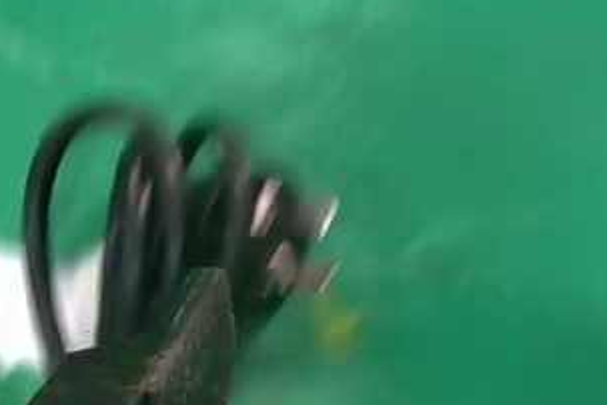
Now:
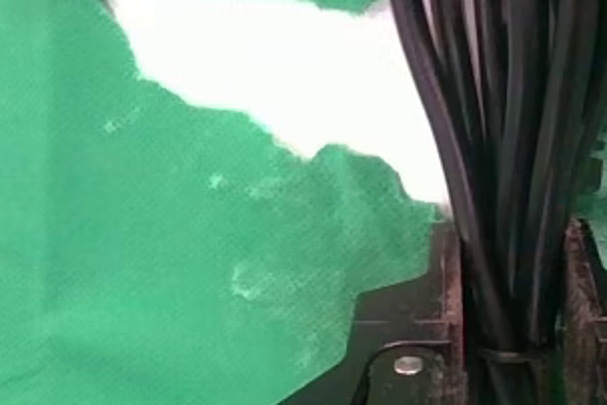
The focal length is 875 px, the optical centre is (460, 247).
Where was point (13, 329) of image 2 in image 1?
out of view
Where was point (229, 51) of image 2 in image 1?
out of view
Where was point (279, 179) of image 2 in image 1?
out of view
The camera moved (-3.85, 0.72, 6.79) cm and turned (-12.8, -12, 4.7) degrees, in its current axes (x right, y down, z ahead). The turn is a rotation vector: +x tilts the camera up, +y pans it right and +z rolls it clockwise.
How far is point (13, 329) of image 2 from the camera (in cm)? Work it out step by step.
Same point in image 1: out of view, so can't triangulate
Depth by eye ≈ 21.4 cm
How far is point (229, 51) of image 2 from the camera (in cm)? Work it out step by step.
Same point in image 1: out of view, so can't triangulate
Depth by eye ≈ 19.0 cm
